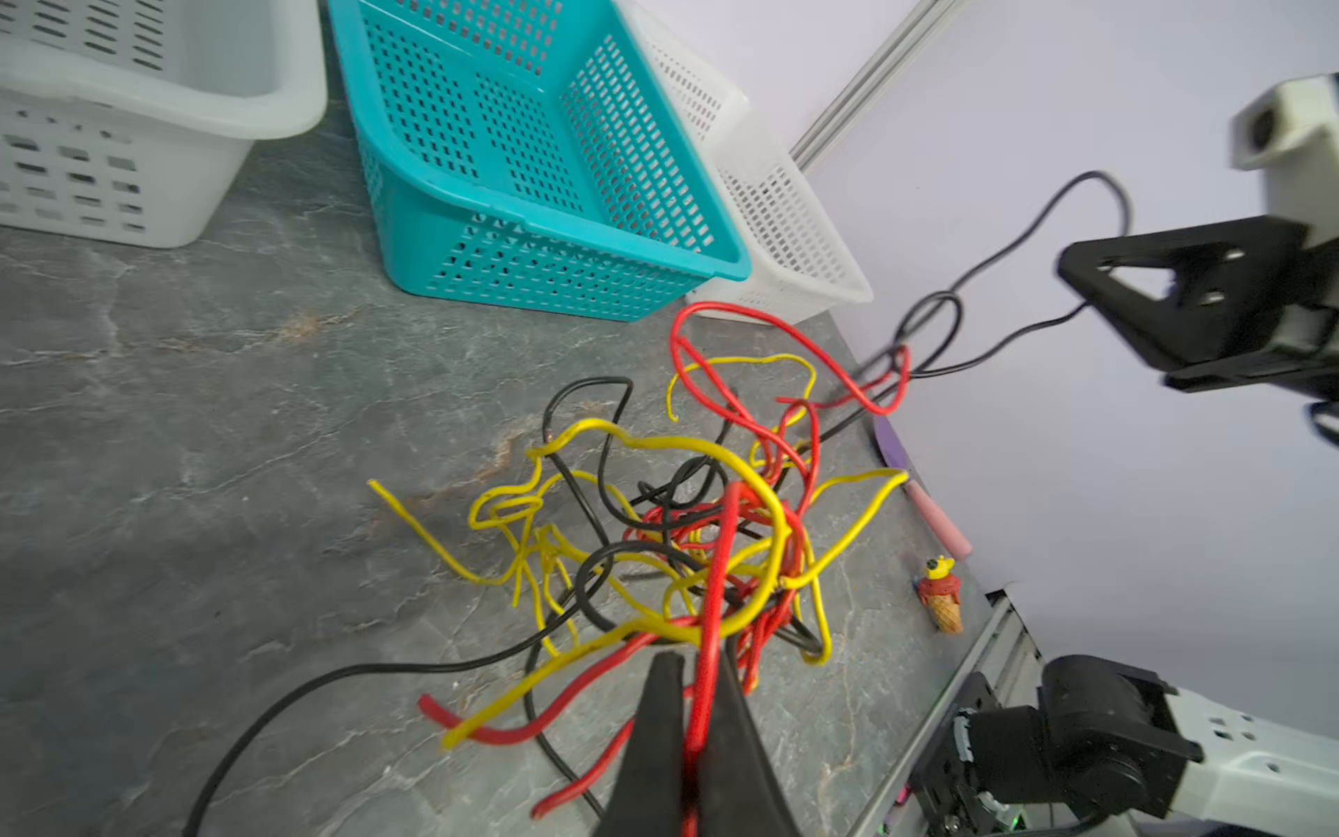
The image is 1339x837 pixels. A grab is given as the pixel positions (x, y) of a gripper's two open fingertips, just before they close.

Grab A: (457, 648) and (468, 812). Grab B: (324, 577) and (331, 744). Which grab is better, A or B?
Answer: A

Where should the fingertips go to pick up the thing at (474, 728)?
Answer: [[437, 692], [500, 740]]

